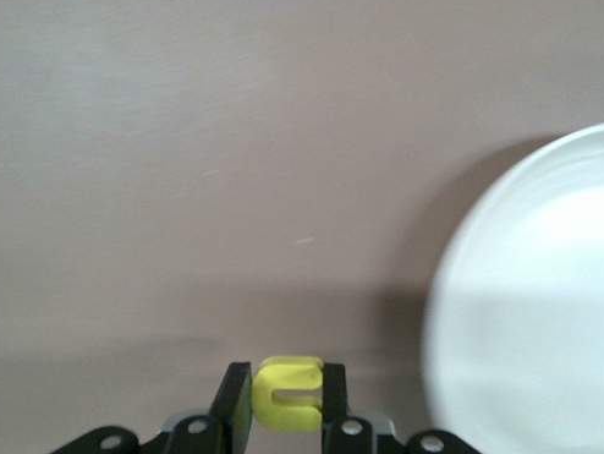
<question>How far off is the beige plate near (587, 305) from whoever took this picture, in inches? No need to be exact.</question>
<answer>9 inches</answer>
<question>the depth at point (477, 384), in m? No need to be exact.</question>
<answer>0.23 metres</answer>
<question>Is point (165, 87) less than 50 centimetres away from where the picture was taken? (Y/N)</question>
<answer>Y</answer>
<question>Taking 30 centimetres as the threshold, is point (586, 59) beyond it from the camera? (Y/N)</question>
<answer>N</answer>
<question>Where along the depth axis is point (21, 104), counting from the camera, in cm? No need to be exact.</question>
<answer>21 centimetres</answer>
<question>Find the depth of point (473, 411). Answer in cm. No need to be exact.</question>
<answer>23 centimetres</answer>
